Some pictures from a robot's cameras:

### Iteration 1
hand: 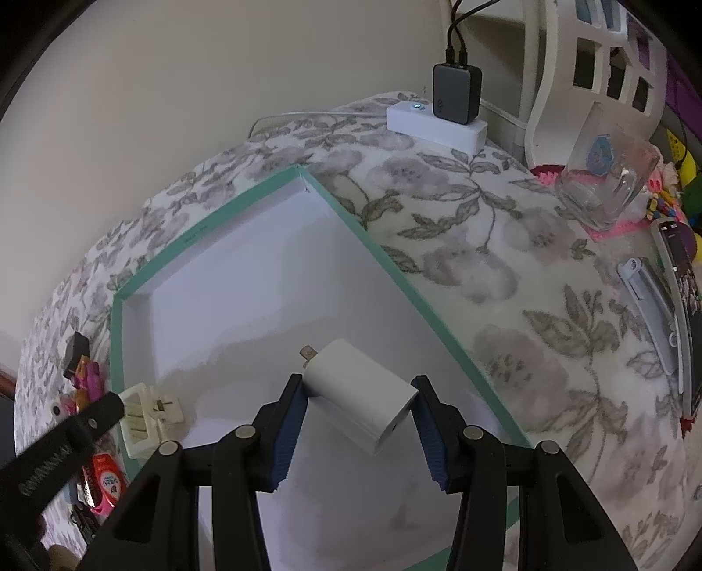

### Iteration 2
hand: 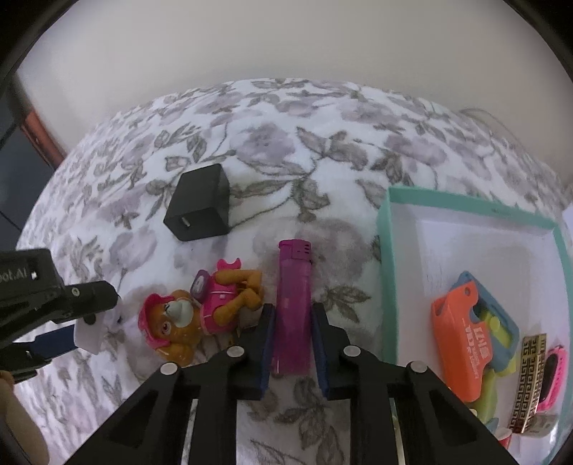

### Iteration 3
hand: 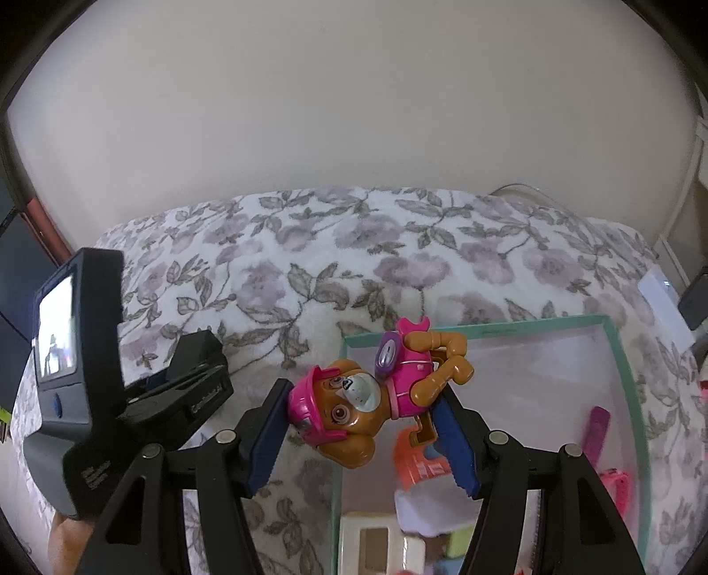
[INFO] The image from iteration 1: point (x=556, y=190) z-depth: 8.1 inches
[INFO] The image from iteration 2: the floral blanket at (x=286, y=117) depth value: 8.5 inches
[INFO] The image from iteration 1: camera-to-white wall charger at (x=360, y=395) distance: 3.9 inches
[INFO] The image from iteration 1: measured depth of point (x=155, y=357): 7.3 inches
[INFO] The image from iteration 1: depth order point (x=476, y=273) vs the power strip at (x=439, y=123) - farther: the power strip at (x=439, y=123)
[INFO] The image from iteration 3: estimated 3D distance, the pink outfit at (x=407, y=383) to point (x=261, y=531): 6.2 inches
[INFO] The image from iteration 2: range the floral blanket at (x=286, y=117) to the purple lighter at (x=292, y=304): 8.0 inches
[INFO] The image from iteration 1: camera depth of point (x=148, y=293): 8.6 inches
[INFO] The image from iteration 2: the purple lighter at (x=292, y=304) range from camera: 4.7 inches
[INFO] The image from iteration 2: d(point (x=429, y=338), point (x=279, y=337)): 3.6 inches
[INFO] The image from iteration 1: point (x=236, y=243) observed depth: 8.7 inches
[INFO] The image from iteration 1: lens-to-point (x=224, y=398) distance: 6.3 inches
